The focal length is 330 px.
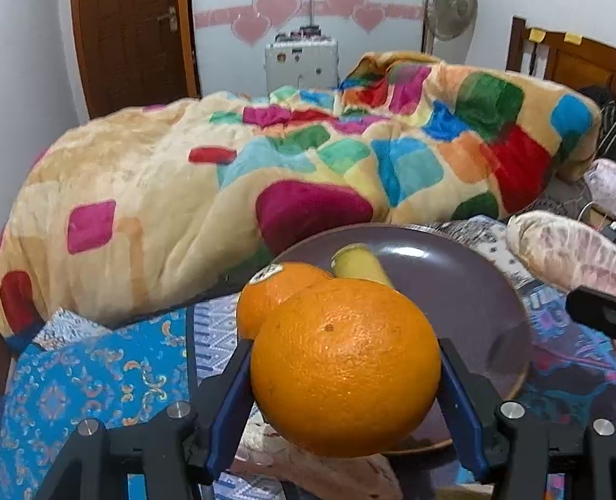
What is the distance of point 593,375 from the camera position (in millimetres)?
155

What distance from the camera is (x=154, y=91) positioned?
6.847 feet

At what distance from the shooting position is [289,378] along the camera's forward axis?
0.282 feet

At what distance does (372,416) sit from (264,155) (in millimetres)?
431

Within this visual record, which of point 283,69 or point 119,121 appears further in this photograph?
point 283,69

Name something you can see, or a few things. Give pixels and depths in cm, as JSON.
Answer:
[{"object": "purple plate", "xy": [459, 290], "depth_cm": 22.7}]

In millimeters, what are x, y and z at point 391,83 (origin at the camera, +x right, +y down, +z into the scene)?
(224, -473, 830)

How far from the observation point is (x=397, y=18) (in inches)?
65.40

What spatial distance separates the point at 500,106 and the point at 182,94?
228.2 centimetres

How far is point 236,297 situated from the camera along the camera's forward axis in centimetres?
26.4

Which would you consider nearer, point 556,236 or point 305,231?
point 556,236

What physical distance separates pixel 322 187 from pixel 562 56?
1.374m

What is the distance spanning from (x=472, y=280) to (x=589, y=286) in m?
0.118

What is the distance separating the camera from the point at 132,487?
0.139 m

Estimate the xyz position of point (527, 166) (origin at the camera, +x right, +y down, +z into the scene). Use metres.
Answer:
(0.384, -0.155, 0.481)

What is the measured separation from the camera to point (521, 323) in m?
0.181

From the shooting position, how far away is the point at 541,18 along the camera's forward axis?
36.87 inches

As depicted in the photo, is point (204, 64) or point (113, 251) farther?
point (204, 64)
